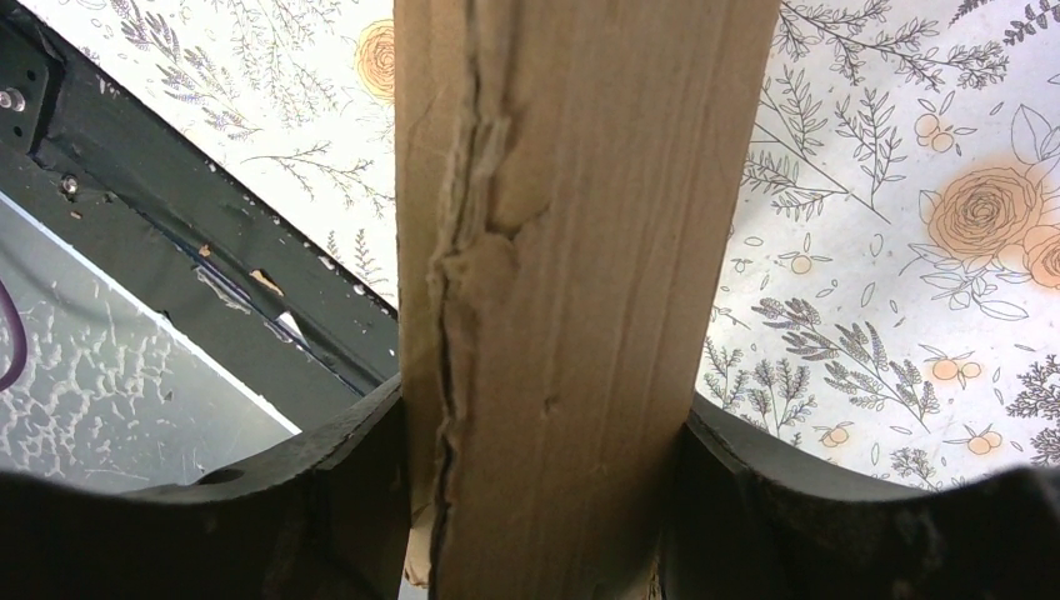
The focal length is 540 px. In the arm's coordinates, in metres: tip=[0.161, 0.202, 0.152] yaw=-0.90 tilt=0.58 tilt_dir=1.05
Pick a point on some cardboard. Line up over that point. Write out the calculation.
Cardboard: at (583, 194)
Spot straight below the gripper: (532, 372)
Error right in the image ≈ 0.022 m
Error up in the image ≈ 0.057 m
Image right, in the arm's axes = (cos(yaw), sin(yaw)) = (cos(-0.90), sin(-0.90)) = (0.622, -0.783)
Image up, in the arm's axes = (-sin(yaw), cos(yaw)) = (0.783, 0.622)
Move = error right × image right + error up × image up = 0.022 × (0.622, -0.783) + 0.057 × (0.783, 0.622) = (0.058, 0.018) m
Target = tip + move = (0.161, 0.202) + (0.058, 0.018) = (0.219, 0.220) m
Length of the move = √(0.058² + 0.018²) = 0.061 m
Already lined up (within 0.02 m)? 0.061 ≥ 0.02, so no
